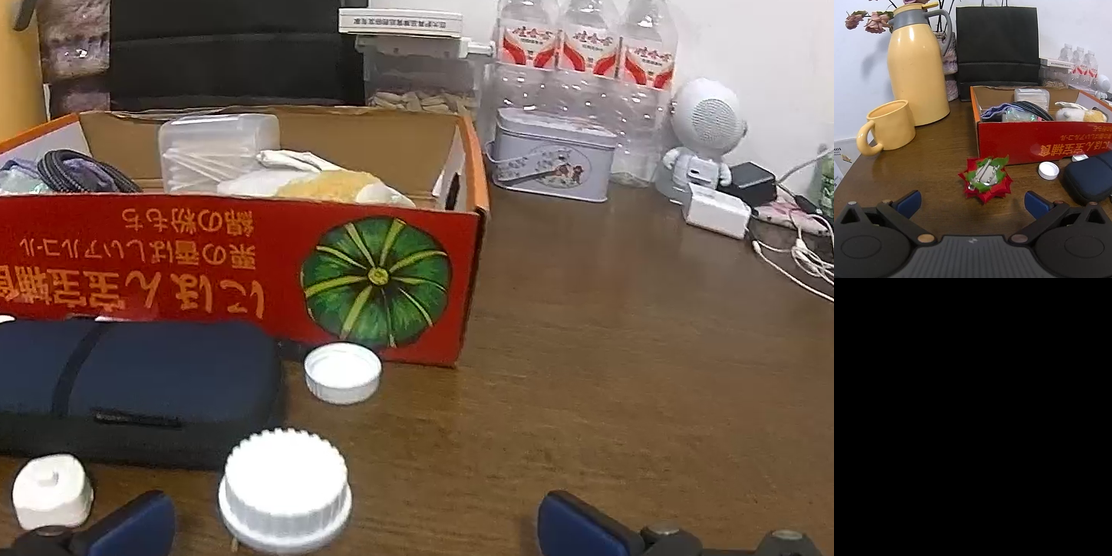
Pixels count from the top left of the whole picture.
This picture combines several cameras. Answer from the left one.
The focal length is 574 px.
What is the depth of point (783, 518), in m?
0.171
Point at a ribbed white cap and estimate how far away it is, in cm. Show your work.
Position in the image: (285, 491)
Edge pixels: (218, 500), (349, 483)
Size in pixels = sqrt((349 - 218)^2 + (500 - 483)^2) = 132 px
True size: about 4.1 cm
Depth = focal length * true size / size in pixels = 574 * 4.1 / 132 = 17.8 cm
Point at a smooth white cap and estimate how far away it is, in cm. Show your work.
Position in the image: (343, 372)
Edge pixels: (303, 373), (381, 373)
Size in pixels = 381 - 303 = 78 px
True size: about 3.0 cm
Depth = focal length * true size / size in pixels = 574 * 3.0 / 78 = 22.1 cm
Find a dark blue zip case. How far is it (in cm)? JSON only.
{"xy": [107, 387], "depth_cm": 18.2}
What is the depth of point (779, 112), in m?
0.471
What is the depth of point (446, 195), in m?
0.346
